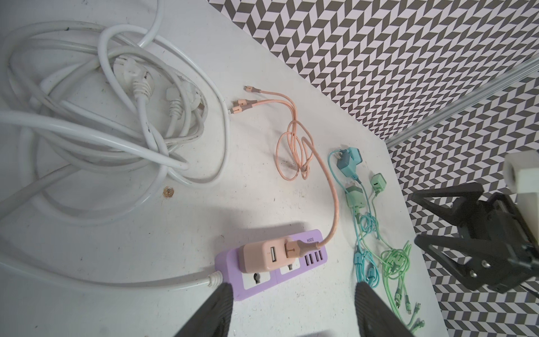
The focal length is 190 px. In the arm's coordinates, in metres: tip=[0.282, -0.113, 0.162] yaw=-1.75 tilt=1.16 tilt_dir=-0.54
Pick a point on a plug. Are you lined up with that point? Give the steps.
Plug: at (262, 256)
Going straight down, the gripper lands at: (196, 304)
Error right in the image ~ 0.027 m
Error up in the image ~ 0.033 m
Image right, in the arm's axes = (cos(yaw), sin(yaw)) = (cos(-1.75), sin(-1.75)) = (-0.178, -0.984)
Image up, in the arm's axes = (-sin(yaw), cos(yaw)) = (0.984, -0.178)
Move = error right * image right + error up * image up = 0.027 * (-0.178, -0.984) + 0.033 * (0.984, -0.178) = (0.028, -0.032) m
Goal = tip + move = (0.282, -0.113) + (0.028, -0.032) = (0.310, -0.145) m
Length of the move = sqrt(0.028**2 + (-0.032)**2) = 0.043 m
Lined up (within 0.02 m)? 0.043 >= 0.02, so no
